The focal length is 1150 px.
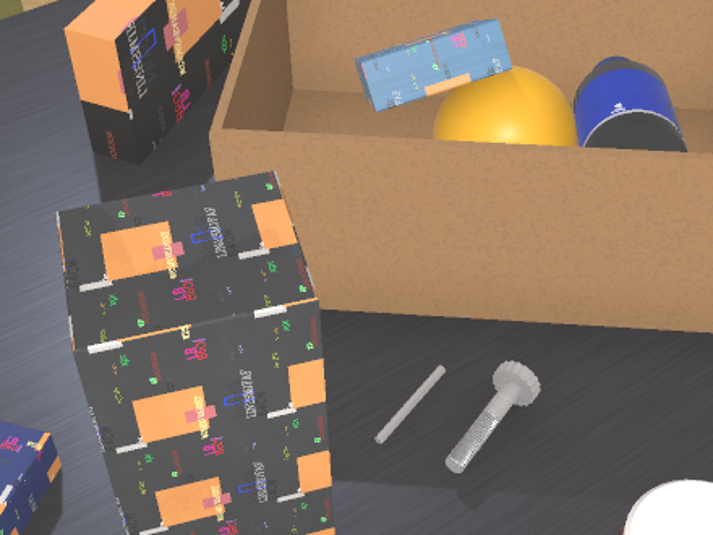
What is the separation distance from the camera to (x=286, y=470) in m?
0.429

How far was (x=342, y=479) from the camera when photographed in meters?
0.561

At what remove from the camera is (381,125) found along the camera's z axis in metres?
0.747

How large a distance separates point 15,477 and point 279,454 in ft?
0.566

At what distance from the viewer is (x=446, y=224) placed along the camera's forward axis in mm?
584

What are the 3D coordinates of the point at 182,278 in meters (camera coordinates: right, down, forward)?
(-0.057, 0.003, 0.377)

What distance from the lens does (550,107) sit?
0.637 meters

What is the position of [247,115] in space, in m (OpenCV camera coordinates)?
(-0.059, -0.082, 0.623)

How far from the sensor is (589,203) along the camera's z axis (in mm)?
563

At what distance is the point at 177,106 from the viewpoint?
2.464ft

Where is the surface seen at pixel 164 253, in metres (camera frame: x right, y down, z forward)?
(-0.064, -0.005, 0.385)

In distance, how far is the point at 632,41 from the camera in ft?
2.363

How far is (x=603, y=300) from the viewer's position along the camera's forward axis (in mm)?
611
